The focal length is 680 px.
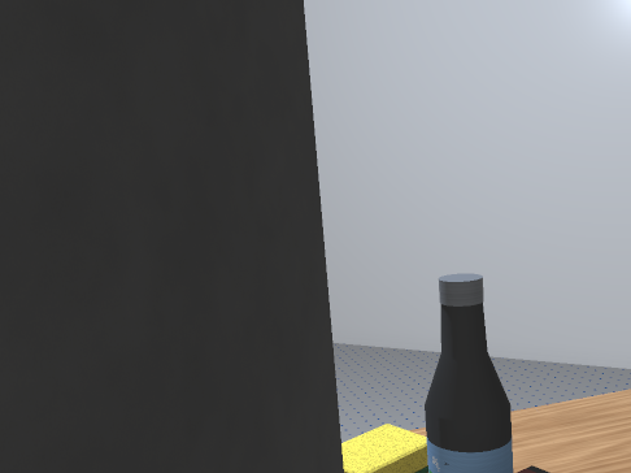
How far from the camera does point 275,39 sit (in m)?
0.415

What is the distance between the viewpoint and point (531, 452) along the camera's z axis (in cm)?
70.0

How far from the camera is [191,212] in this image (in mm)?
305

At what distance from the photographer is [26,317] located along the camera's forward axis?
0.668 feet

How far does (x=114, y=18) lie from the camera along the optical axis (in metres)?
0.258

